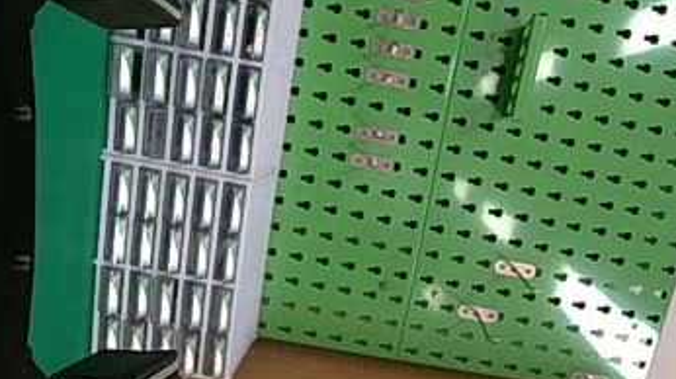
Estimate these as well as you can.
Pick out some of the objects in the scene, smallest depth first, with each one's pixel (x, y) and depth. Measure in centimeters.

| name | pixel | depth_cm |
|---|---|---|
| green metal holder | [528, 40] | 70.0 |
| metal pegboard hook | [385, 16] | 72.9 |

